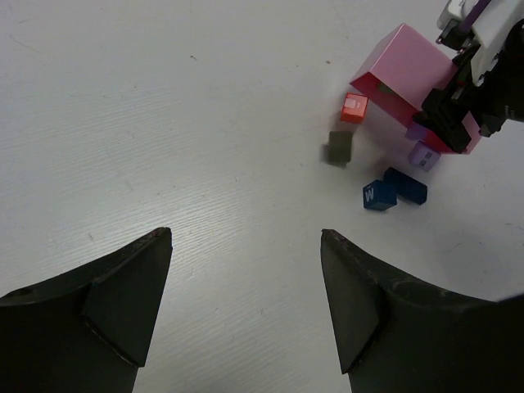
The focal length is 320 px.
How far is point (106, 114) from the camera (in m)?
0.362
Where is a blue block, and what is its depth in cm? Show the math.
Position in the image: (379, 194)
Edge pixels: (363, 195), (395, 195)
Size in pixels = 395 − 363 = 32 px
True size ≈ 4.0 cm
Distance = focal length × true size ÷ size in pixels = 320 × 4.0 ÷ 32 = 40.0 cm
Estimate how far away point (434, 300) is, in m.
0.067
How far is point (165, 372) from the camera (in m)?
0.298
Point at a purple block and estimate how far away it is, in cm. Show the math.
Position in the image: (422, 157)
Edge pixels: (412, 150), (434, 164)
Size in pixels = √((434 − 412)² + (164 − 150)²) = 26 px
True size ≈ 3.7 cm
Distance = focal length × true size ÷ size in pixels = 320 × 3.7 ÷ 26 = 45.5 cm
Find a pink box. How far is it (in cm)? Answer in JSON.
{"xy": [406, 63], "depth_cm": 37.8}
